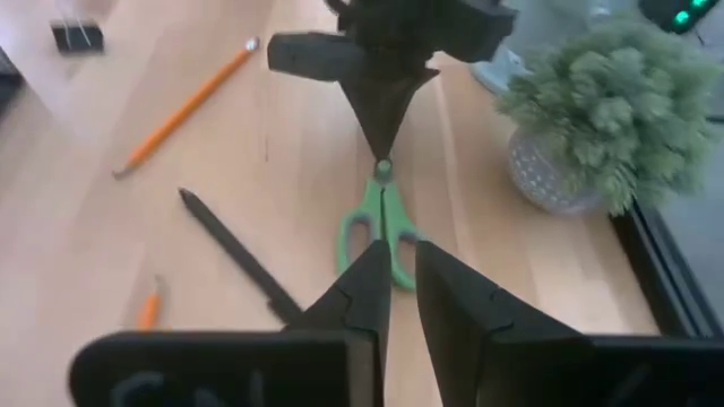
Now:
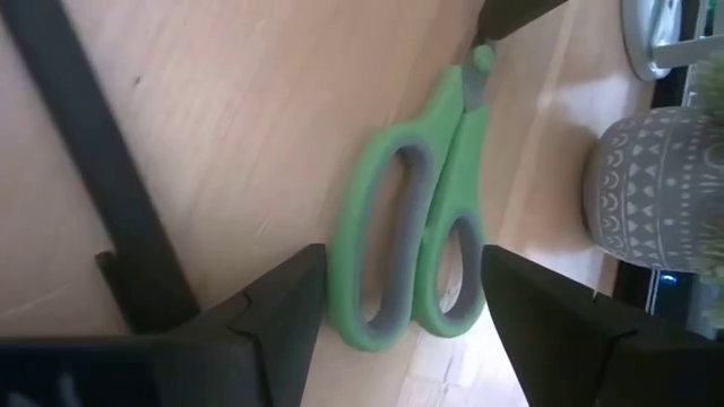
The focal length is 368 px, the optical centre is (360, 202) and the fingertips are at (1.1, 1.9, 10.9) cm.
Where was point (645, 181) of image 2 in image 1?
[526, 166]
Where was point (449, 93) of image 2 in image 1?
[369, 188]
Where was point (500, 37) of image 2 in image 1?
[387, 153]
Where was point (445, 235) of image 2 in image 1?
[397, 243]
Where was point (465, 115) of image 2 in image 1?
[383, 192]
